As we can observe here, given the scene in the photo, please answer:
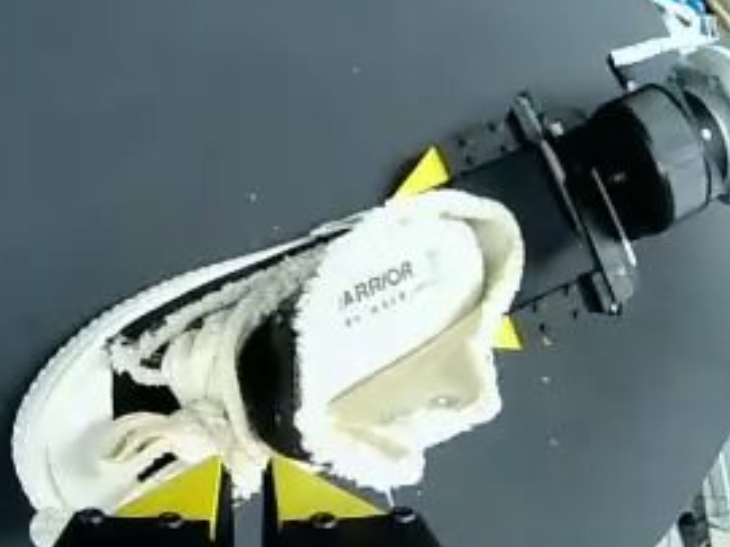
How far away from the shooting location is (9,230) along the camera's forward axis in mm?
224

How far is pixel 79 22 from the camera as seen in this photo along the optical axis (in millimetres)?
255

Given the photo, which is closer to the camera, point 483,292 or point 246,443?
point 246,443

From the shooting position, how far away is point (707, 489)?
152.0 cm

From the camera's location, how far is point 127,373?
0.646 ft

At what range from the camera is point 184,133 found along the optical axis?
0.272 meters

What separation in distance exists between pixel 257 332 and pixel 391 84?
0.679ft

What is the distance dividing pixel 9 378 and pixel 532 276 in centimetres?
30.0

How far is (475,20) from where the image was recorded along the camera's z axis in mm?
392

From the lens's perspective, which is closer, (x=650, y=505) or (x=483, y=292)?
(x=483, y=292)

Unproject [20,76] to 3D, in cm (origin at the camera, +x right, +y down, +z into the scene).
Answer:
(-17.0, -10.0, 23.6)

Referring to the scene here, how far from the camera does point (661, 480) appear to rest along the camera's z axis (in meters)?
0.399

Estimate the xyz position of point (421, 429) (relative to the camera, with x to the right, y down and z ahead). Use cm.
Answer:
(2.1, 5.5, 19.8)

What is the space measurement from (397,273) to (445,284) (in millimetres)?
27

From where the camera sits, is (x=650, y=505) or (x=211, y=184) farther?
(x=650, y=505)

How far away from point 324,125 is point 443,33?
0.130 metres

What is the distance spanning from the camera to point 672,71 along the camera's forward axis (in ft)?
0.991

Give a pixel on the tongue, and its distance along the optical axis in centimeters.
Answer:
[408,311], 28.9 centimeters
